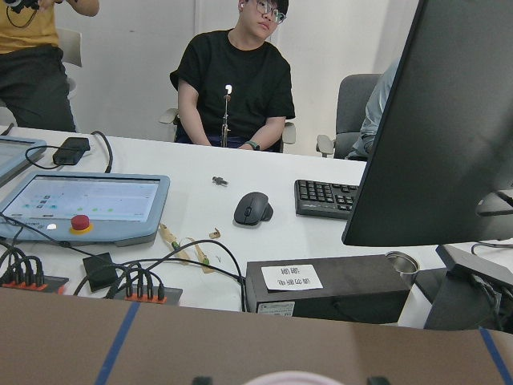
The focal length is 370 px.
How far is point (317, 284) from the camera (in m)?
0.525
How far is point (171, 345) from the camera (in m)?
0.378
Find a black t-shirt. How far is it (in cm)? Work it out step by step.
Pixel: (232, 79)
Edge pixels: (211, 32), (257, 129)
Size in pixels = √((257 - 211)² + (129 - 32)²) = 107 px
Actual size ≈ 39.5 cm
Distance = focal length × actual size / size in pixels = 370 × 39.5 / 107 = 136.6 cm
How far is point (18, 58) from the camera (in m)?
1.305
